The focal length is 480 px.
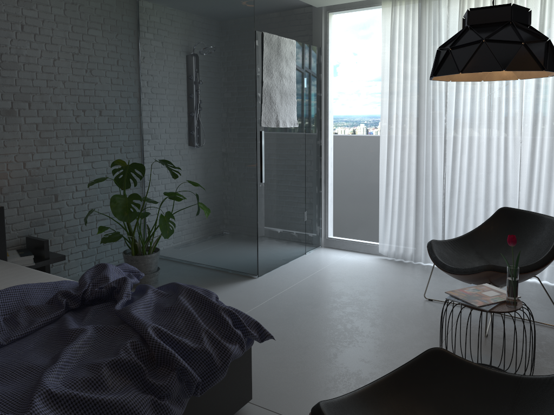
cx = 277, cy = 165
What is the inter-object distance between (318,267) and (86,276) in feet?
8.36

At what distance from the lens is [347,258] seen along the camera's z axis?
15.4 feet

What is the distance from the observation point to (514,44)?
2.10 m

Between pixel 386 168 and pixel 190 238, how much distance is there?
6.55 feet

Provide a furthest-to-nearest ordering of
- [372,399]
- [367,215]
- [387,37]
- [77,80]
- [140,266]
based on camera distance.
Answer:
[367,215]
[387,37]
[77,80]
[140,266]
[372,399]

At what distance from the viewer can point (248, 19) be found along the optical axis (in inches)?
156

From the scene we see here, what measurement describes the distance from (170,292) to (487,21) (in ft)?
6.33

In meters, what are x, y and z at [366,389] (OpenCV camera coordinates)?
(0.33, 0.83, 1.76)

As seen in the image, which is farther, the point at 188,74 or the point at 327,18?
the point at 327,18

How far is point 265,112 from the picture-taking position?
4103 millimetres

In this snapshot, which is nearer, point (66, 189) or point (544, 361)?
point (544, 361)

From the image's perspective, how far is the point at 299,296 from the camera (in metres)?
3.70

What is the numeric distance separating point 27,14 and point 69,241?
1.90 meters

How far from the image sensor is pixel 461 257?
11.6 feet

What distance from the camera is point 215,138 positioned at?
14.0 feet

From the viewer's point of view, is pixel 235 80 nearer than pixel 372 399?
No

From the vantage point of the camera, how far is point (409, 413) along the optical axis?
172 cm

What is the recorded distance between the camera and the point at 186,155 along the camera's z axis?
4.47m

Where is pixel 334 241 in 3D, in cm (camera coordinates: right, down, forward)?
(61, 81, 505)

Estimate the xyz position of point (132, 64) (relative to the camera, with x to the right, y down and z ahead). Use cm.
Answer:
(-140, -98, 464)

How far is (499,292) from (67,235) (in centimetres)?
339

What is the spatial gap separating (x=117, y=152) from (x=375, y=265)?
8.70ft

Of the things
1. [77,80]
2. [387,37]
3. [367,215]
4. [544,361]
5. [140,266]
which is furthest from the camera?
[367,215]
